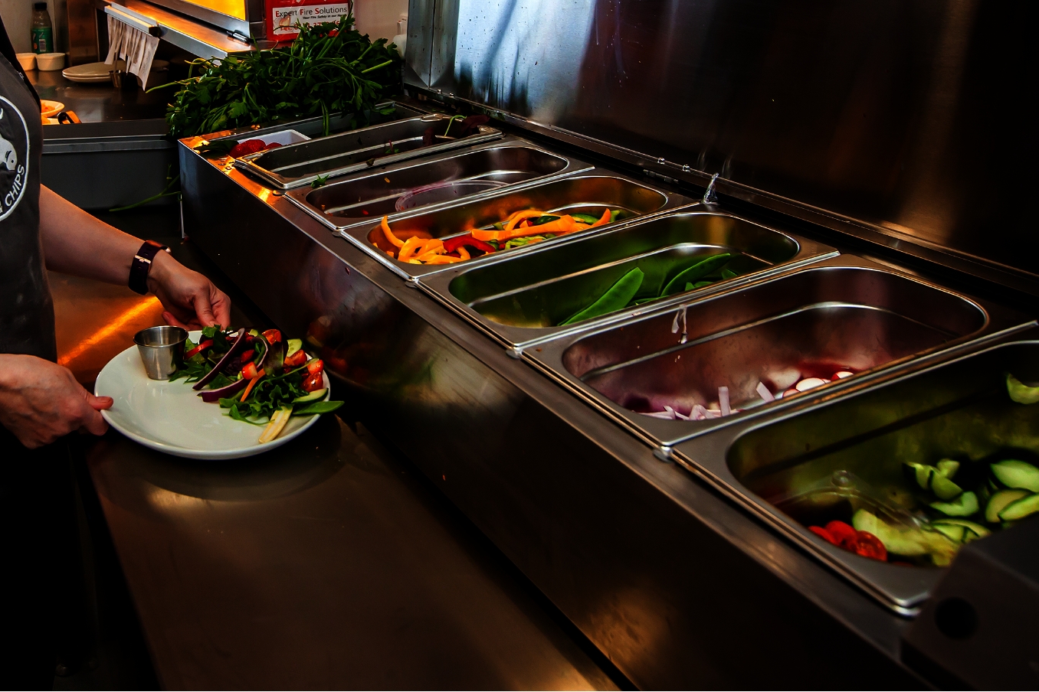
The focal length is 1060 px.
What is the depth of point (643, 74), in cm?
88.4
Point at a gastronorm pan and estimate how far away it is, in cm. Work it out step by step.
Position in the image: (763, 347)
Edge pixels: (556, 378), (1015, 316)
Size in pixels = sqrt((1015 - 556)**2 + (378 - 316)**2) = 463 px
True size ~ 30.1 cm
Distance from the camera = focal length * true size / size in pixels = 1060 * 30.1 / 463 = 68.9 cm
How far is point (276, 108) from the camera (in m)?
1.134
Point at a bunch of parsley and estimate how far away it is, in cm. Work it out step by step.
Position in the image: (290, 83)
Edge pixels: (169, 106), (401, 59)
Size in pixels = sqrt((401 - 169)**2 + (106 - 59)**2) = 237 px
True size ~ 25.8 cm
Distance from the camera = focal length * true size / size in pixels = 1060 * 25.8 / 237 = 115.4 cm
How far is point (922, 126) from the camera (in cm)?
69.0
